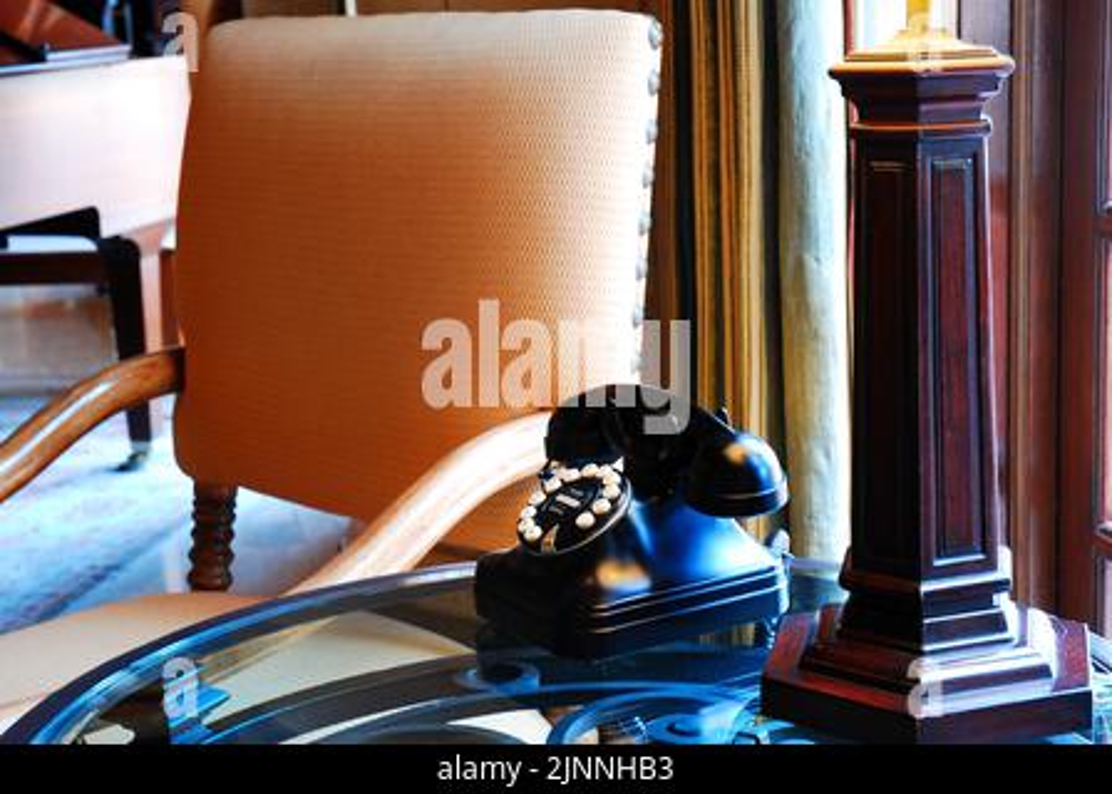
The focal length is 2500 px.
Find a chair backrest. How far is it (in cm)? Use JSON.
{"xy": [398, 231], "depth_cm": 248.7}
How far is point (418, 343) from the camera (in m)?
2.466
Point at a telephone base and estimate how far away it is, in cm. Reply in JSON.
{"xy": [621, 604], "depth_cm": 173.2}
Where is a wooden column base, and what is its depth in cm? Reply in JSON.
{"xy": [932, 683], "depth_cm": 158.5}
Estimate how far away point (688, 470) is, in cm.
176.4
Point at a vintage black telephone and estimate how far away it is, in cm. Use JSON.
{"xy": [639, 529], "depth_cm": 175.8}
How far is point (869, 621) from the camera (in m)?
1.625
